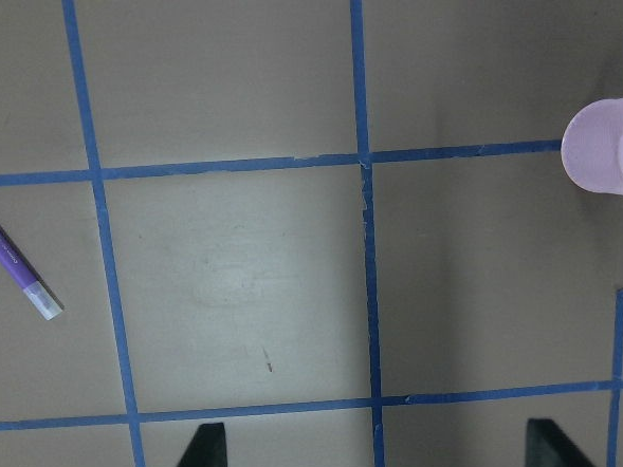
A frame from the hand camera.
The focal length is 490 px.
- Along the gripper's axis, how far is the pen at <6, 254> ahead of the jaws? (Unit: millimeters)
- 288 mm.
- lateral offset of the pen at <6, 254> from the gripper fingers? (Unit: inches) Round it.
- 12 in to the left.
